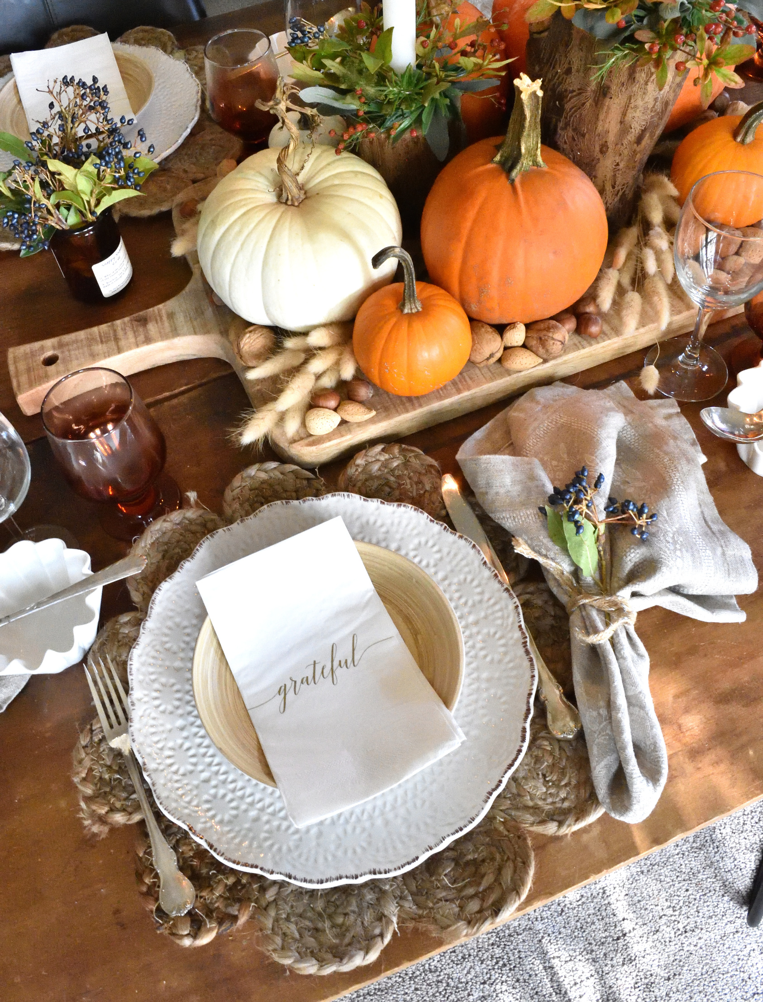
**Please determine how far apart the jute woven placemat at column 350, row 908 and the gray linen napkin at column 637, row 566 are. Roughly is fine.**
0.31 m

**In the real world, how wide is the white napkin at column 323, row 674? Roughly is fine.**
0.12 m

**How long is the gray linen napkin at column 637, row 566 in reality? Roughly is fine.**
0.32 m

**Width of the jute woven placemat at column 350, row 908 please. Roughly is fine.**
0.34 m

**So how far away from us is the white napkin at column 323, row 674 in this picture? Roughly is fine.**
0.74 m

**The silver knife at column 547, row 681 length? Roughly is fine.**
0.21 m

